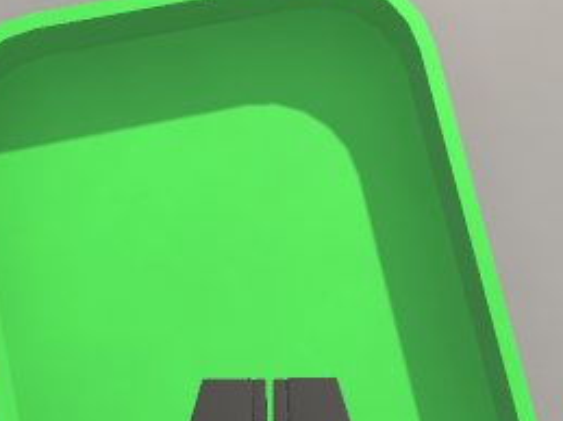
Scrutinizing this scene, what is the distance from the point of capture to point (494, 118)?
41.1cm

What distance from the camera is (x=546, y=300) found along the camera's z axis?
393 millimetres

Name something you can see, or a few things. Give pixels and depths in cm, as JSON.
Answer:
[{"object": "tray", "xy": [227, 250], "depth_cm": 38.6}]

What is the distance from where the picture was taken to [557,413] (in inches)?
15.03

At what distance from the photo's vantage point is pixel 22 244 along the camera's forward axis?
1.251ft

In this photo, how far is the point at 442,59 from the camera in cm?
41.6

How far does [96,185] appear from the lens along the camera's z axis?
15.32 inches

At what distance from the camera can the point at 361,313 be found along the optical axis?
384 mm

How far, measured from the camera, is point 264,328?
379mm
